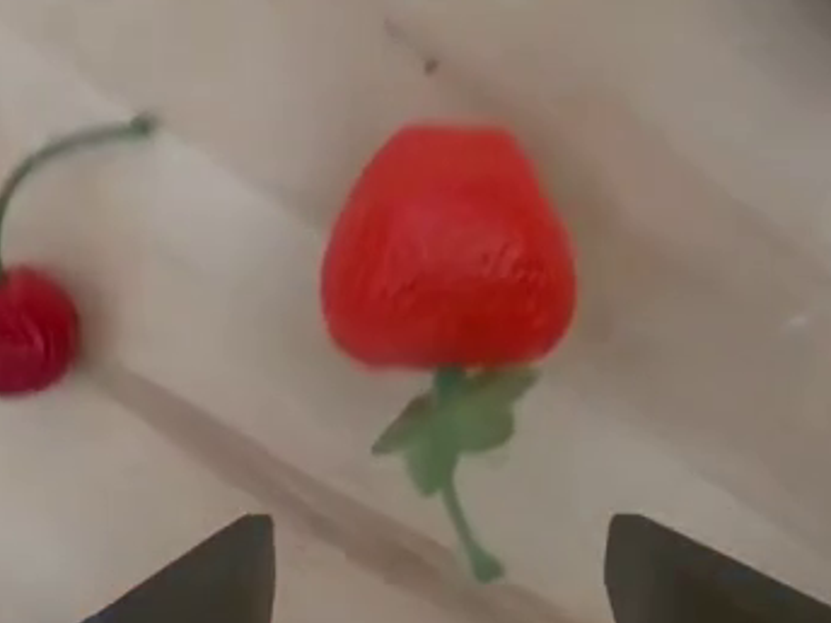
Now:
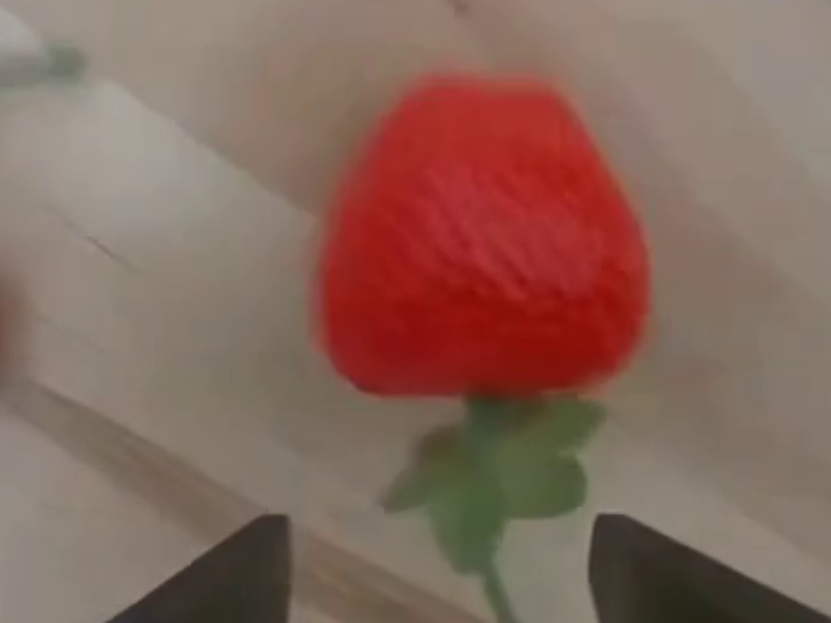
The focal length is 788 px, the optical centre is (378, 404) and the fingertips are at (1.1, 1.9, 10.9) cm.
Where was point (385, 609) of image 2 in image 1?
[379, 544]
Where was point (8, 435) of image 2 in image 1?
[100, 407]
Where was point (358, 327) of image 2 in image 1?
[350, 318]
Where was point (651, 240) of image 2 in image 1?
[578, 242]
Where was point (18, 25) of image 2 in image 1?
[116, 106]
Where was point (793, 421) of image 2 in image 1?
[723, 386]
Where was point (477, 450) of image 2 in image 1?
[442, 408]
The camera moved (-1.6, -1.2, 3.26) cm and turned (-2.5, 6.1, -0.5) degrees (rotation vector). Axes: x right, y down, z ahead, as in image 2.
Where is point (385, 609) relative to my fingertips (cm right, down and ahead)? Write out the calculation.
In image 1: (379, 544)
Lens distortion: small
Corrected for the turn = (379, 544) rotated by (2.5, -6.1, 0.5) degrees = (294, 509)
Disparity in y = 509 - 609 = -100 px
Pixels from centre = 509 - 404 = 105 px
Depth = (focal length × move down - pixels from centre × move ahead) / disparity = (788 × (-1.2) - 105 × 3.26) / (-100) = (-945.6 - 342.3) / (-100) = -1287.9 / (-100) = 12.9 cm
Right of the camera = (x - centre x) × depth / focal length = (385 - 378) × 12.9 / 788 = 0.1 cm
Down from the camera = (y - centre y) × depth / focal length = (609 - 404) × 12.9 / 788 = 3.4 cm
From the fingertips = (right, down, depth) - fingertips = (0.1, 3.4, 12.9) - (1.1, 1.9, 10.9) = (-1.0, 1.5, 2.0) cm
Would closing now pinch that exact spot? no
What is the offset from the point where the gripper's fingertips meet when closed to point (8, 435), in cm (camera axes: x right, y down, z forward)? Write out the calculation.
In image 1: (100, 407)
Lens distortion: small
Corrected for the turn = (100, 407) rotated by (2.5, -6.1, 0.5) degrees = (1, 369)
Disparity in y = 369 - 435 = -66 px
Pixels from centre = 369 - 404 = -35 px
Depth = (focal length × move down - pixels from centre × move ahead) / disparity = (788 × (-1.2) - (-35) × 3.26) / (-66) = (-945.6 - (-114.1)) / (-66) = -831.5 / (-66) = 12.6 cm
Right of the camera = (x - centre x) × depth / focal length = (8 - 378) × 12.6 / 788 = -5.9 cm
Down from the camera = (y - centre y) × depth / focal length = (435 - 404) × 12.6 / 788 = 0.5 cm
From the fingertips = (right, down, depth) - fingertips = (-5.9, 0.5, 12.6) - (1.1, 1.9, 10.9) = (-7.0, -1.4, 1.7) cm
Would closing now pinch that exact spot? no
